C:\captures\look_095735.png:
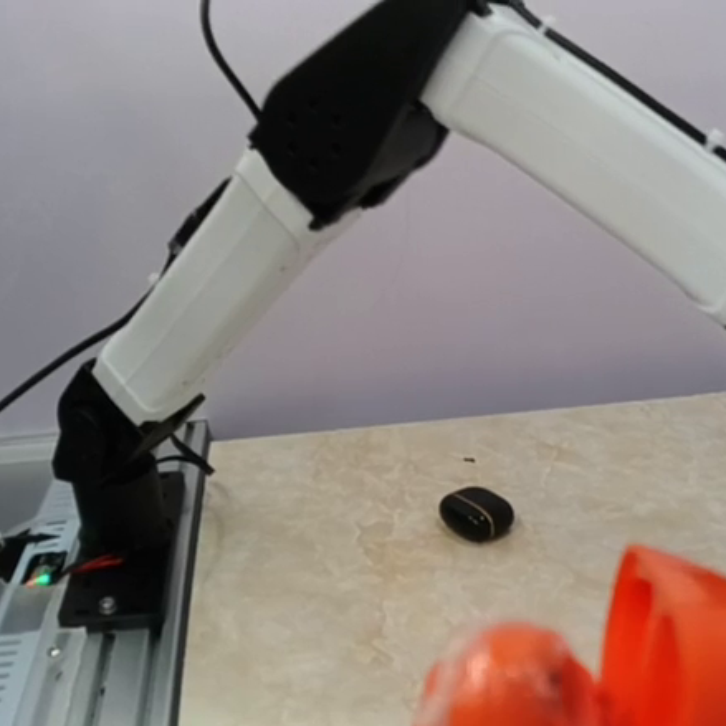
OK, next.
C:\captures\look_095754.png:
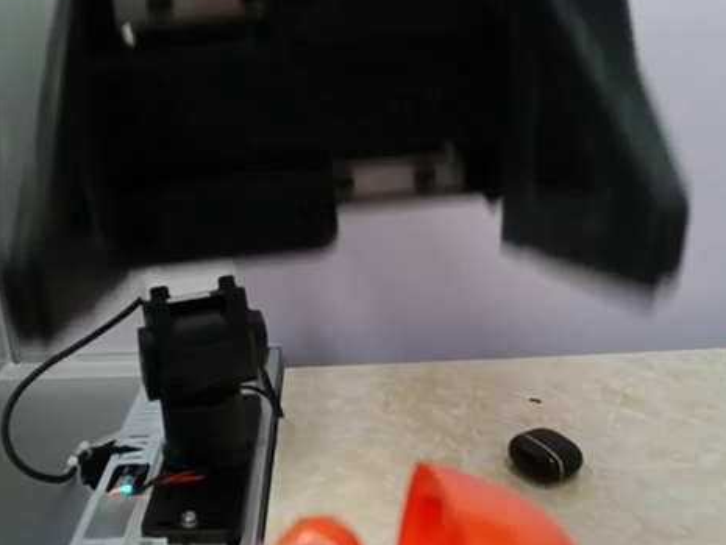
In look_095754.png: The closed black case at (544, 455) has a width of 5.5 cm.
